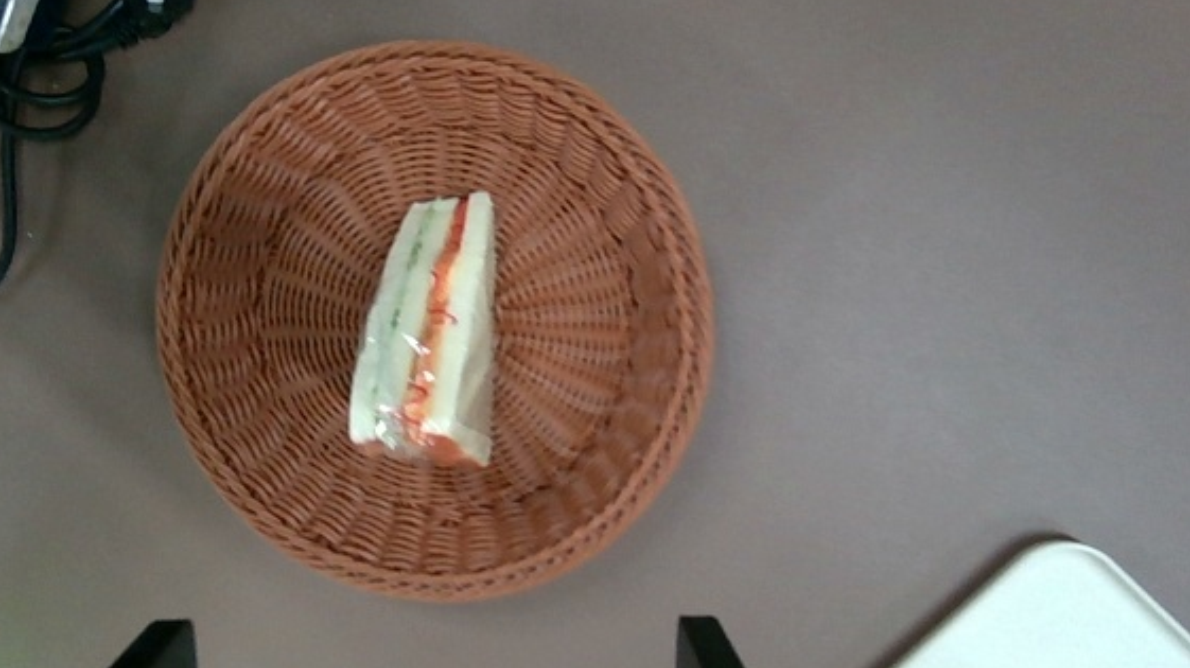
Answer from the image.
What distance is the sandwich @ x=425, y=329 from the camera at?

Roughly 38.1 centimeters.

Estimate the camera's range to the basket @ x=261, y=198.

Maybe 44.9 centimeters.

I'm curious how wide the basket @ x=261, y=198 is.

28.8 centimeters wide.

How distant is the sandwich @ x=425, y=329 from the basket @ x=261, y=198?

Roughly 14.1 centimeters.

